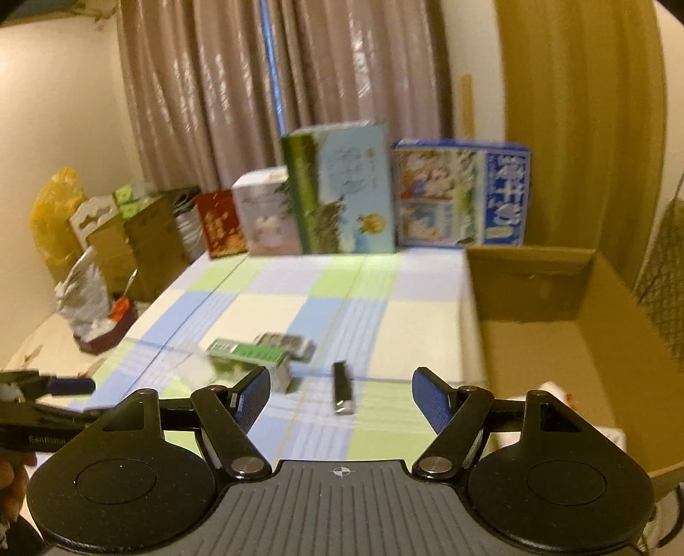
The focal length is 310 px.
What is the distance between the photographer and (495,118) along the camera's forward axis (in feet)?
2.04

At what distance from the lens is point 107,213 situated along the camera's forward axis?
1.31 m

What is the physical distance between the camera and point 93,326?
96.8 centimetres

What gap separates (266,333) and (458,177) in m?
0.46

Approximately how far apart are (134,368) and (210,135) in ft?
4.79

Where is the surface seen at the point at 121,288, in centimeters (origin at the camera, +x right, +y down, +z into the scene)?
(-94.5, -3.2, 115.4)

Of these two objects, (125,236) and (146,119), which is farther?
(146,119)

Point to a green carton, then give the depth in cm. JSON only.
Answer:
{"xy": [250, 357], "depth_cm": 39.9}

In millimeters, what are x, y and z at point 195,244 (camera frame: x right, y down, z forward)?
(-787, -281, 1600)

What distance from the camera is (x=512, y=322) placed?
45.0cm

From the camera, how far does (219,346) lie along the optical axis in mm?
422

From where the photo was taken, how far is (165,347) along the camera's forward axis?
20.18 inches

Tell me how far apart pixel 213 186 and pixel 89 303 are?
0.93 meters

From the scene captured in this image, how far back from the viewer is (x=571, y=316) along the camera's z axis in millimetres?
419

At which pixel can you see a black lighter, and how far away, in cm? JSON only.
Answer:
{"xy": [343, 387], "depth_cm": 39.9}

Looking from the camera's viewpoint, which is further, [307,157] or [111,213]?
[111,213]

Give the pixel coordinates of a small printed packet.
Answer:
[286, 343]

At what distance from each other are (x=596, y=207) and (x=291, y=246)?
0.78 meters

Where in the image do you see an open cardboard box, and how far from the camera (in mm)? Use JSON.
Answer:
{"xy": [551, 337], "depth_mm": 409}

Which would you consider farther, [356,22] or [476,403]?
[356,22]

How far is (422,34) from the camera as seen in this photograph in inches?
40.73
